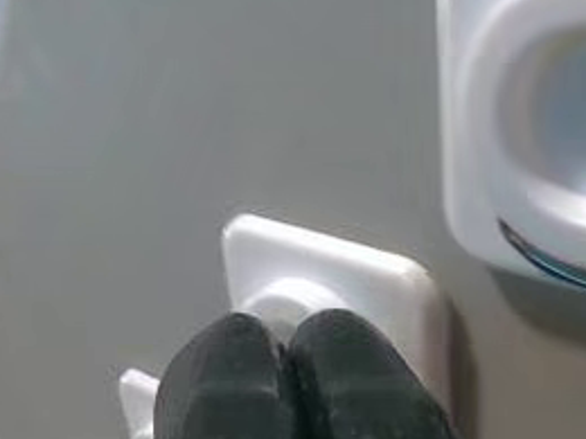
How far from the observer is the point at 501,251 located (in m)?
0.102

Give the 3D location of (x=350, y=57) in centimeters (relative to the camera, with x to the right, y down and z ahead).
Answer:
(0.7, -2.0, 11.7)

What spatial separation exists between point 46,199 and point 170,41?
0.067 m

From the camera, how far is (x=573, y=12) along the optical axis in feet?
0.281

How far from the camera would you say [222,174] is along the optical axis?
145mm

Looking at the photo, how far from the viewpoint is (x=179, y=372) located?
0.086 meters

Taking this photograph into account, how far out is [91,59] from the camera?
16.4 centimetres

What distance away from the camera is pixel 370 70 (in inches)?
4.53

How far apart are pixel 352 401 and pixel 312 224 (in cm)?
5.7

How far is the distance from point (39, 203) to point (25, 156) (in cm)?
1.1

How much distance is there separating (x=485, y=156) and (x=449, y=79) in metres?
0.011

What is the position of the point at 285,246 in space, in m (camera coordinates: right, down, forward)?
(-0.001, 0.004, 0.133)

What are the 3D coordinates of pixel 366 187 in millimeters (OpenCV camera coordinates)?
(9, -4, 122)

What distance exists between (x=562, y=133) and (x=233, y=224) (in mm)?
62

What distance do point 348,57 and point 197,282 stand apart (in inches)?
2.31

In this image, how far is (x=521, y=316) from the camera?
11.0 cm

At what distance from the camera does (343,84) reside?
11.9 centimetres

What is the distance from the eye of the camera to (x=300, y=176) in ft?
0.429
